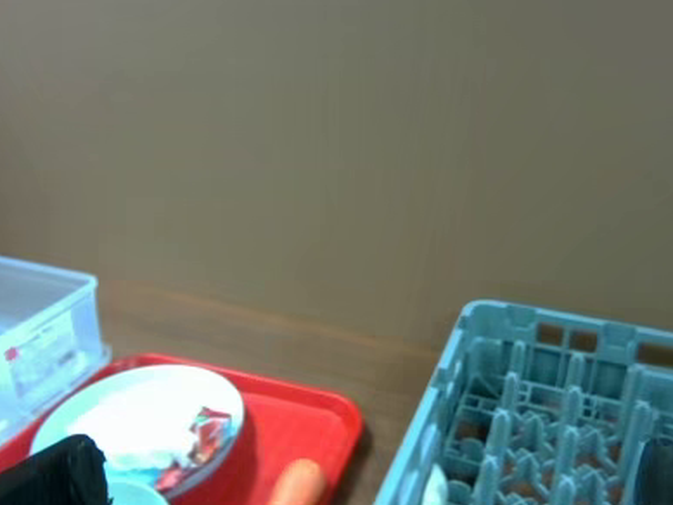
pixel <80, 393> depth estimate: 57.2 cm
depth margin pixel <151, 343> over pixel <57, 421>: 15.6 cm
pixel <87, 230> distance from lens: 85.0 cm
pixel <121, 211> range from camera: 80.2 cm
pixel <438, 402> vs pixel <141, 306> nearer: pixel <438, 402>
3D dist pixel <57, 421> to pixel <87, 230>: 37.7 cm
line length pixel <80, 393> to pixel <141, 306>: 22.0 cm
